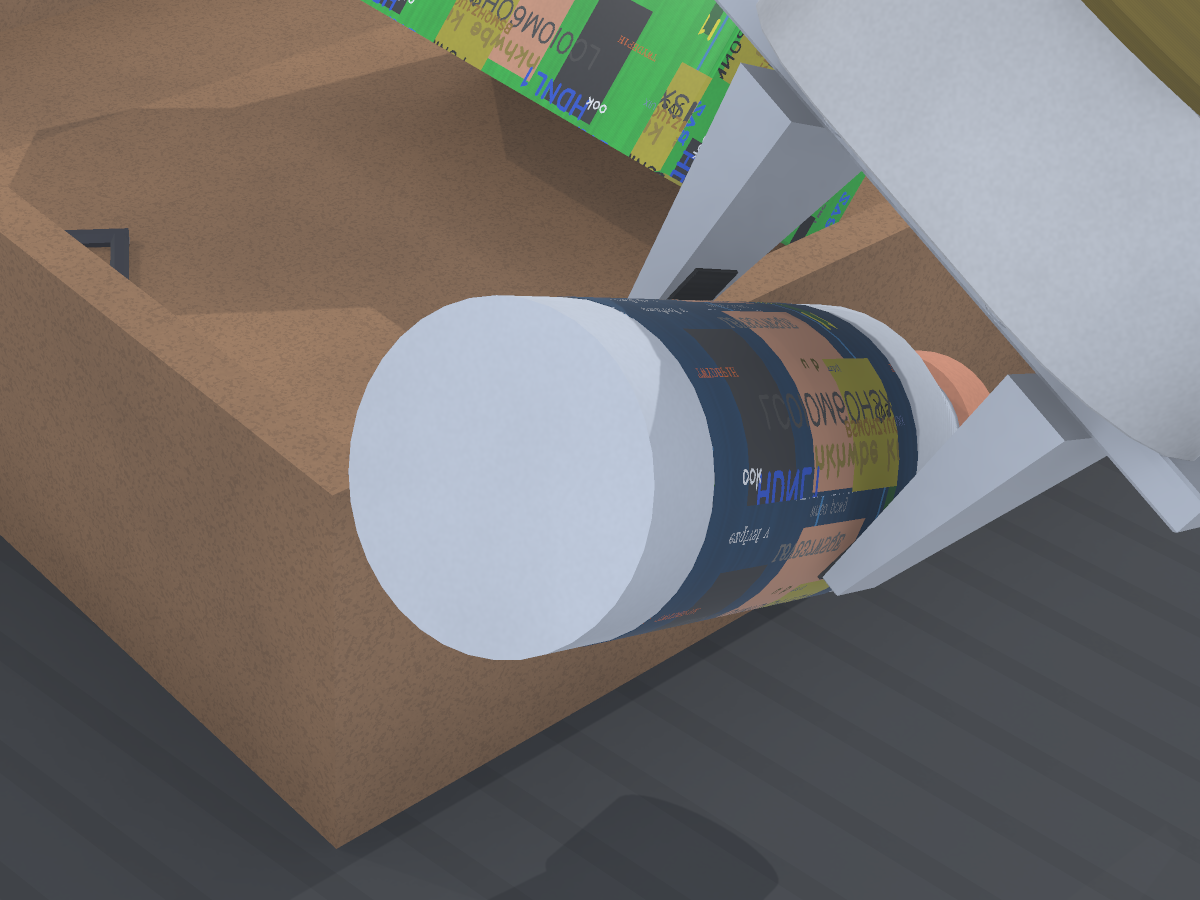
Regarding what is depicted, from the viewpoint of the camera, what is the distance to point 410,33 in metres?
0.631

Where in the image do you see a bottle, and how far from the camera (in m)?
[632,461], 0.273 m

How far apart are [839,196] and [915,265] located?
115mm

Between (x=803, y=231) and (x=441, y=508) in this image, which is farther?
(x=803, y=231)

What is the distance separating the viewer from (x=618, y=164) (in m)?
0.579

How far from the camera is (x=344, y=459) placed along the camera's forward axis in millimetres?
354

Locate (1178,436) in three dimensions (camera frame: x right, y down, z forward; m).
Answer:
(0.074, -0.002, 0.296)

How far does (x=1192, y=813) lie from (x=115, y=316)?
0.674 ft

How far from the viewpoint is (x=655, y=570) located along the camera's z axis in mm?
278

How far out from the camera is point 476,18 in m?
0.526

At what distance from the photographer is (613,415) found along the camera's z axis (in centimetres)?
27.4

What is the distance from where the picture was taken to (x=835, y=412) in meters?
0.317

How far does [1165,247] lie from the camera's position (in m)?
0.281

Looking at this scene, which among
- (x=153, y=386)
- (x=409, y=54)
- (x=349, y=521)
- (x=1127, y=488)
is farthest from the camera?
(x=409, y=54)

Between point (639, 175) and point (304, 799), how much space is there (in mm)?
231

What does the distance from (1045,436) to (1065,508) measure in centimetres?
18.7

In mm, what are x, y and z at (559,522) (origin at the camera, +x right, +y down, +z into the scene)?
(-5, 9, 279)

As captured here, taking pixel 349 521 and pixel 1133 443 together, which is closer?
pixel 1133 443
